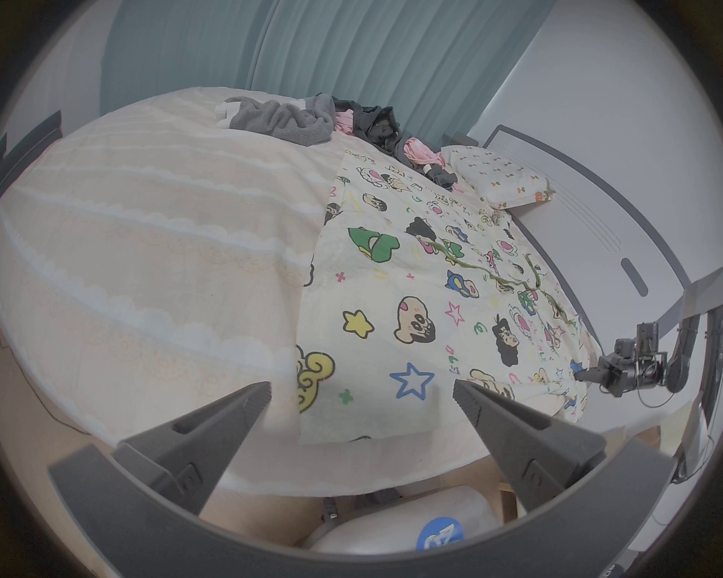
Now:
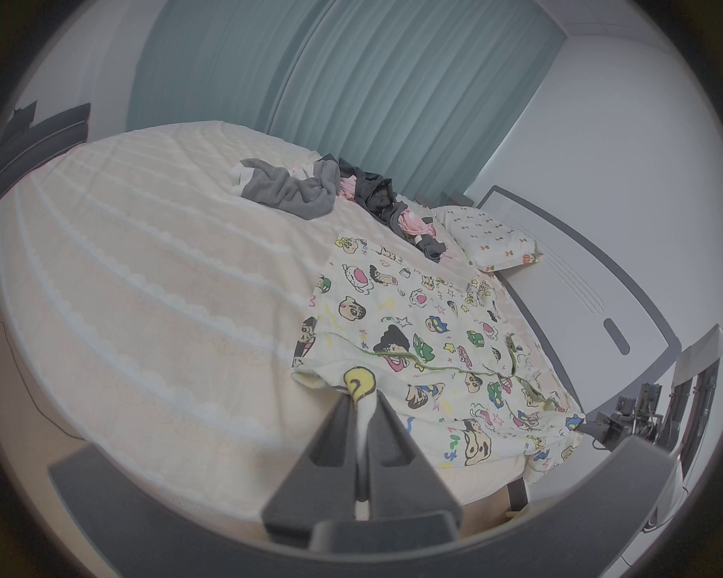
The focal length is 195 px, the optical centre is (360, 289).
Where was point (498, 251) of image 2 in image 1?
[510, 187]
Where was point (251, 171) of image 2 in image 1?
[237, 104]
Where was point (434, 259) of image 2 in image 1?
[446, 188]
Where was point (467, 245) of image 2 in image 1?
[477, 182]
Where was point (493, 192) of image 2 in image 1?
[498, 131]
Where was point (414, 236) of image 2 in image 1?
[422, 165]
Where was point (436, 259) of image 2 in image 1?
[448, 188]
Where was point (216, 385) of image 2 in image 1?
[202, 299]
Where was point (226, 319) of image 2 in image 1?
[216, 227]
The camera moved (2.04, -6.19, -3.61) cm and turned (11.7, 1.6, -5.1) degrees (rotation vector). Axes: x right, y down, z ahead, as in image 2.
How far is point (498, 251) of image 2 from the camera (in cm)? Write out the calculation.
In image 1: (510, 187)
Lens distortion: too large to triangulate
Depth ≈ 77.7 cm
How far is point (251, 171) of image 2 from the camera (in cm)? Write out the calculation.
In image 1: (237, 104)
Lens distortion: too large to triangulate
Depth ≈ 33.1 cm
